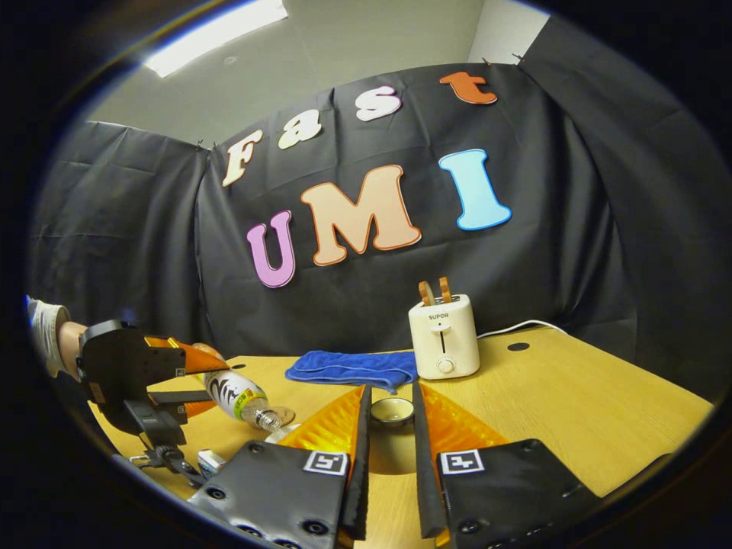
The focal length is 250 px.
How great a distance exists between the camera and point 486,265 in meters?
0.636

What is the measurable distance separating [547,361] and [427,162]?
2.540 feet

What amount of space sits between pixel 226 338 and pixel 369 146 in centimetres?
118.2

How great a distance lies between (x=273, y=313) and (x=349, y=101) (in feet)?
3.935

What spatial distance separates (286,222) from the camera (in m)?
0.932

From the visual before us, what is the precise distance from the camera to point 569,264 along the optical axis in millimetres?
492

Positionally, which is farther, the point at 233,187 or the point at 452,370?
the point at 233,187

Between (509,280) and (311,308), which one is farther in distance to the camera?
(311,308)

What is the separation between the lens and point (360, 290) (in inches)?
32.03

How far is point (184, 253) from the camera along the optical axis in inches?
43.52

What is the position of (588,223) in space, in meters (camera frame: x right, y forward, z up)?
(0.601, 0.449, 0.168)

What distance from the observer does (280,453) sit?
6.0 cm

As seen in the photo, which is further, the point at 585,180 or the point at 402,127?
the point at 402,127

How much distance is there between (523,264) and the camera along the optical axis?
57.0 cm

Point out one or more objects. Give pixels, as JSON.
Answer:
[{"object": "small lid", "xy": [393, 412]}]

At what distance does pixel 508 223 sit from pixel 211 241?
4.419 feet

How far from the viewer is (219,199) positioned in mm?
1159

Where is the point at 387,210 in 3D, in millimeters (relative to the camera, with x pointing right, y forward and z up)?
(69, 787, 244)
